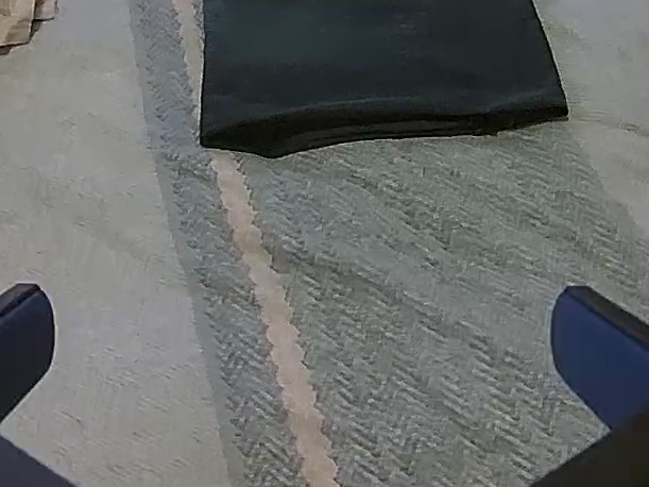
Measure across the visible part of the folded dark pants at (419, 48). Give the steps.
Physical span ~ 34.7 cm
Opposite edges: (203, 45), (551, 51)
Span in pixels = sqrt((551 - 203)**2 + (51 - 45)**2) = 348 px
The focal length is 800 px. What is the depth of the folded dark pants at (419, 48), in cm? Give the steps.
Distance = focal length * physical span / span in pixels = 800 * 34.7 / 348 = 79.8 cm
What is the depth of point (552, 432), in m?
0.492
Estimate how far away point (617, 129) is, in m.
0.706
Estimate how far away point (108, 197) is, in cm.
64.6
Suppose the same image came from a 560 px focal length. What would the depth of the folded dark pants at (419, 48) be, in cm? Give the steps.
Distance = focal length * physical span / span in pixels = 560 * 34.7 / 348 = 55.8 cm
